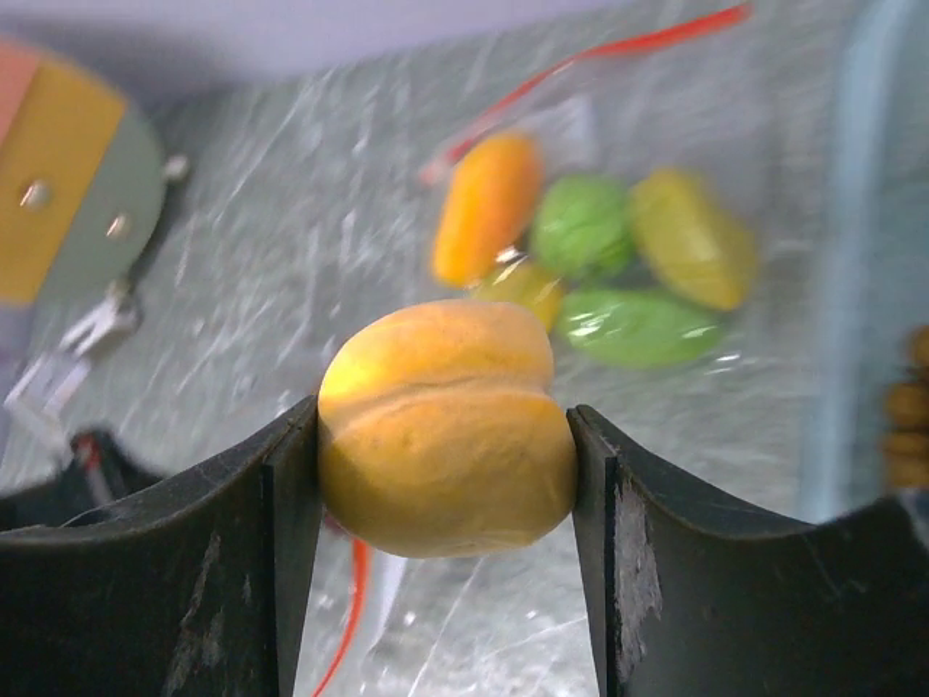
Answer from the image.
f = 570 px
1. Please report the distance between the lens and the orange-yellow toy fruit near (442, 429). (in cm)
That's 11.6 centimeters.
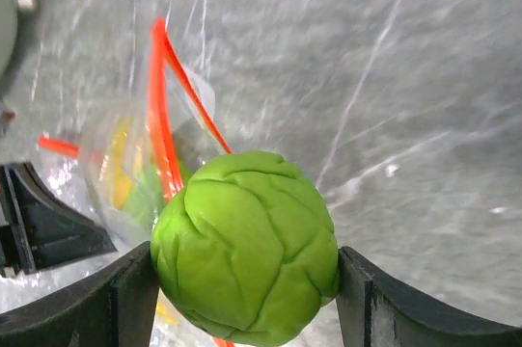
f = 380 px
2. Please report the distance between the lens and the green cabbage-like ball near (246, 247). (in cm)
That's 12.0 centimeters.
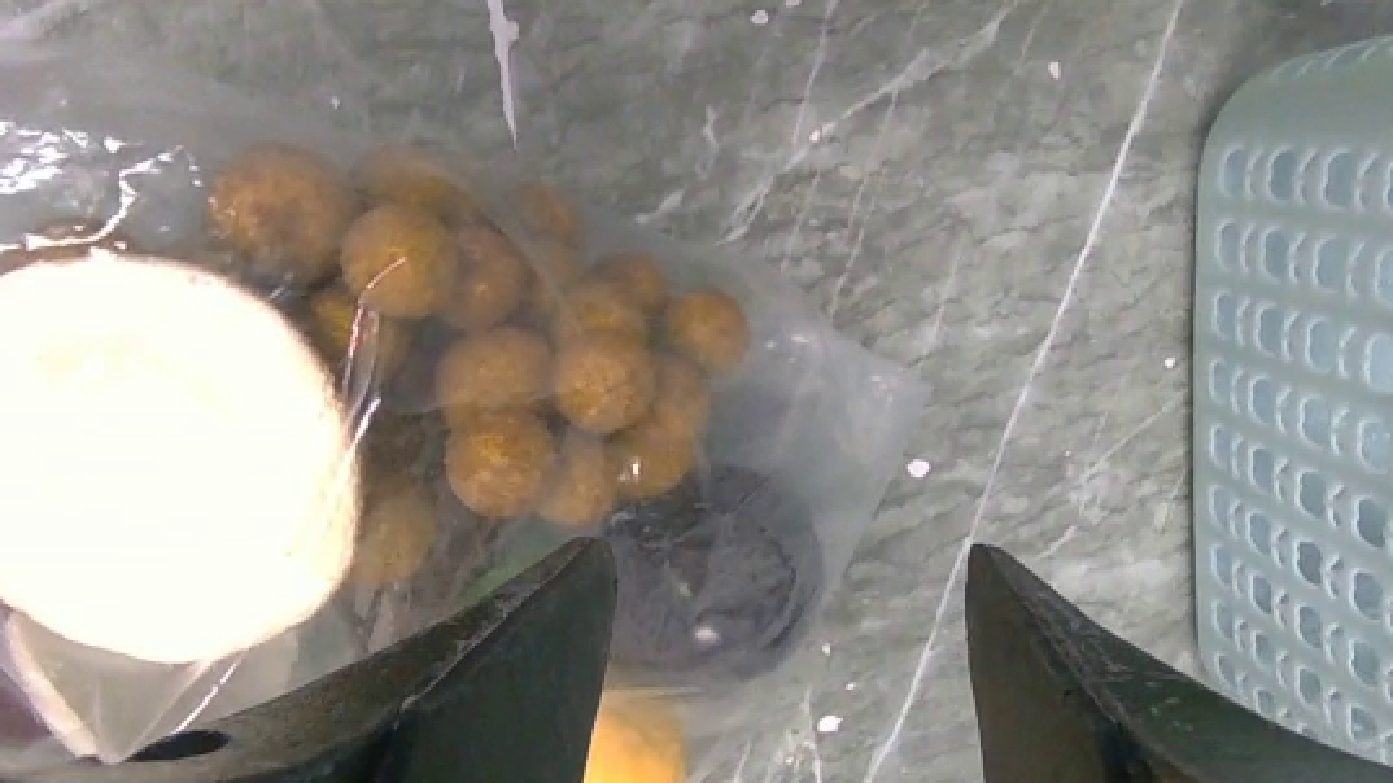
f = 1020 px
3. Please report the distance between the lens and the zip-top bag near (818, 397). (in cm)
That's 31.7 centimeters.
